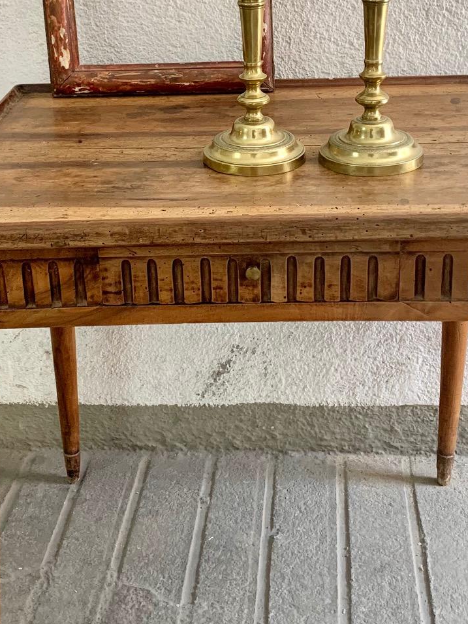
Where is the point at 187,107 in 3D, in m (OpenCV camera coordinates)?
(-0.08, -0.35, 1.57)

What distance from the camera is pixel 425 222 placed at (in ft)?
3.74

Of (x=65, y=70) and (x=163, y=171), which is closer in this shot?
(x=163, y=171)

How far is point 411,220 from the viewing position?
1139mm

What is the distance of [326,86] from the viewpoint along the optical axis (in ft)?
5.41

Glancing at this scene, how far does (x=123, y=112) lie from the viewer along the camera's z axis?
1553mm

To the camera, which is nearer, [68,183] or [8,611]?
[68,183]

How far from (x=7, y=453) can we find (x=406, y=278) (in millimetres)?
1203

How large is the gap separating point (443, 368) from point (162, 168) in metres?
0.81

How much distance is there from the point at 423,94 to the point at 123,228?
0.69 metres

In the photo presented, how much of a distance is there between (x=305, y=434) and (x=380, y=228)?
98 centimetres

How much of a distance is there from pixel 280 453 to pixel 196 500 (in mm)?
229

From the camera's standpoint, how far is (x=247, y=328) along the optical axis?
196cm

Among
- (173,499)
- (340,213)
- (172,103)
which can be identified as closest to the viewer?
(340,213)

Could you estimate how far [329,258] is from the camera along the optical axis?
1.21 m

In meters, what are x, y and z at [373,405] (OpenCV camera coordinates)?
(0.30, 0.19, 2.02)

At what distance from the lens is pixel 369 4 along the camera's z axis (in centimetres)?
126

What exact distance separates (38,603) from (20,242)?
814 mm

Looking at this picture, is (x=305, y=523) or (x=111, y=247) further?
(x=305, y=523)

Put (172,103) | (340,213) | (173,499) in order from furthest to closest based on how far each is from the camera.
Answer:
(173,499)
(172,103)
(340,213)

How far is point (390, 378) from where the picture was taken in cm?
200

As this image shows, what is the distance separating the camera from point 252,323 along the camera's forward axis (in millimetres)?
1919

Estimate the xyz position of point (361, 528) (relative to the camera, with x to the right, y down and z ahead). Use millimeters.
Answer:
(244, 409, 1853)
